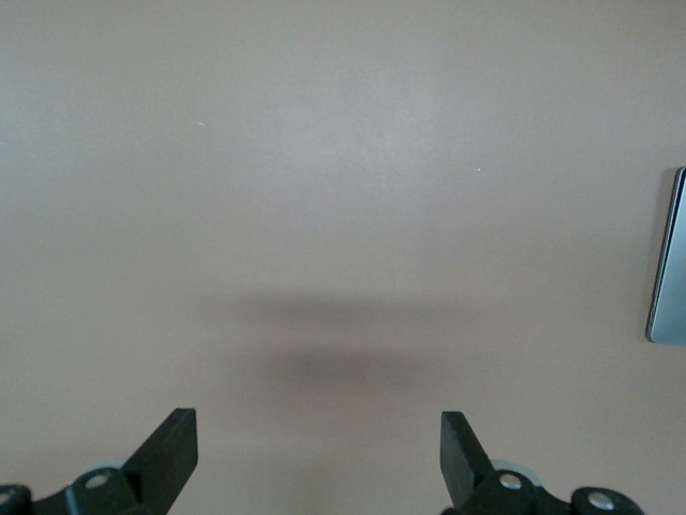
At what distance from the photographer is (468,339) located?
506 millimetres

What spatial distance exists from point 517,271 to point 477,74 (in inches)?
9.15

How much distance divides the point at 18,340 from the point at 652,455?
814 millimetres

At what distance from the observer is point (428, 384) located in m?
0.52

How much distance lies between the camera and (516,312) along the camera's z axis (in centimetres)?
50.1

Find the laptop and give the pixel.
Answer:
(670,259)

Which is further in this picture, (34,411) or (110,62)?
(34,411)

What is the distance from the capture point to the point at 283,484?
53.7cm

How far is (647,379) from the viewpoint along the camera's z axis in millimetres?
507

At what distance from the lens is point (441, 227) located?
49.1 centimetres

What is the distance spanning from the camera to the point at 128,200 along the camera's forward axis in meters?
0.50

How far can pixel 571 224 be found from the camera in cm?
48.6

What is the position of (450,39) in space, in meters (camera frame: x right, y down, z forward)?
(0.117, -0.251, 0.464)

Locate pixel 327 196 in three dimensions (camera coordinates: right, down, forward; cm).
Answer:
(-2.2, -7.7, 49.0)

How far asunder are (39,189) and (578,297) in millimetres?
665

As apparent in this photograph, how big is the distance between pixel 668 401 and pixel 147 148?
704 mm

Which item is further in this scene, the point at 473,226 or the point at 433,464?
the point at 433,464
